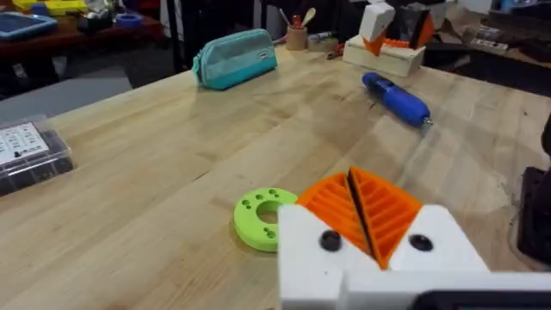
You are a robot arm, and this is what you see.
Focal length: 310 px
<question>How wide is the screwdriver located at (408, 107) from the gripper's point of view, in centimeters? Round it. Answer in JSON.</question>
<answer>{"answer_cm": 4}</answer>
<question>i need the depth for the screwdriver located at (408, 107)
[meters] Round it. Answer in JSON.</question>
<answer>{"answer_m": 0.56}</answer>
